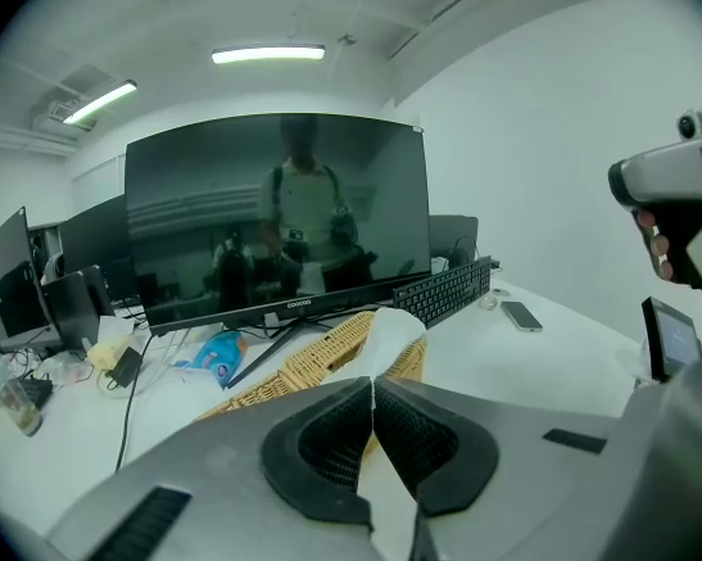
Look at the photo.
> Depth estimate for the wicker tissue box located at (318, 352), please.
25.3 cm
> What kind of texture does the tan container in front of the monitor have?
A woven wicker texture
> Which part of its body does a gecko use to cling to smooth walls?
Its toe pads
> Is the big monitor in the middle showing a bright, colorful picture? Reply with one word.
No
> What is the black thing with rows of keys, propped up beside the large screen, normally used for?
It is a keyboard, used for typing on a computer.
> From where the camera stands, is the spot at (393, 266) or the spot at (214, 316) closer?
the spot at (214, 316)
